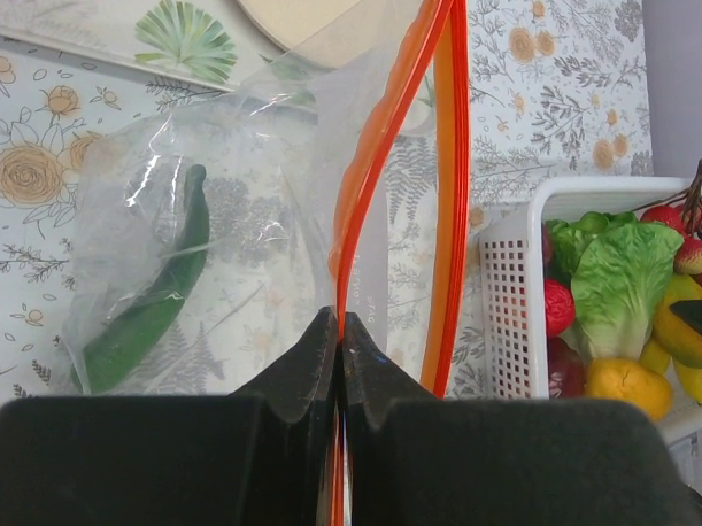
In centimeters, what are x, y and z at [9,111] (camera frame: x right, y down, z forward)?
(-22.2, -9.8, 28.6)

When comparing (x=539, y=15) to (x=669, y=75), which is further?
(x=669, y=75)

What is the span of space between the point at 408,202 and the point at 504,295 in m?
0.12

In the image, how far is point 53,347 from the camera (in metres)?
0.30

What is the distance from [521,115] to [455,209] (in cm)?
42.3

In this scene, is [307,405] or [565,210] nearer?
[307,405]

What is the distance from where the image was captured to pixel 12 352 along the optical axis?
28.6cm

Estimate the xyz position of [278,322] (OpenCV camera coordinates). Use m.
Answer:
(-0.060, 0.049, 0.372)

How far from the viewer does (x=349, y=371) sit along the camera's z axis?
0.09 m

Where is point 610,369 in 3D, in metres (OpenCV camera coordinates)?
(0.253, 0.104, 0.438)

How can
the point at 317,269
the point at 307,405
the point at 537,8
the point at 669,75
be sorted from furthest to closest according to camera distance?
the point at 669,75 → the point at 537,8 → the point at 317,269 → the point at 307,405

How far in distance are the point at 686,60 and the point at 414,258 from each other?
51.5cm

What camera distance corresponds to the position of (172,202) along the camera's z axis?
33.4cm

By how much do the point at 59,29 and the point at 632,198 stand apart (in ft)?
1.67

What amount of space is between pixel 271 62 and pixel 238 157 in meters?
0.08

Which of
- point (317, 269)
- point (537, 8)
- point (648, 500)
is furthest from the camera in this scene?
point (537, 8)

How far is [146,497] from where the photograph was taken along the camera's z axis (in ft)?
0.09

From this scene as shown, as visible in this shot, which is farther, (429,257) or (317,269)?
(429,257)

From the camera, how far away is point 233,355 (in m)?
0.35

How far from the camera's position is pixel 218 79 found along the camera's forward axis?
0.34 m

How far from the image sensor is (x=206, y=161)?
345 mm

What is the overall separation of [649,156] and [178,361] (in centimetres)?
65.4

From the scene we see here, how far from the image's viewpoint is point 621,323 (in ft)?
1.48
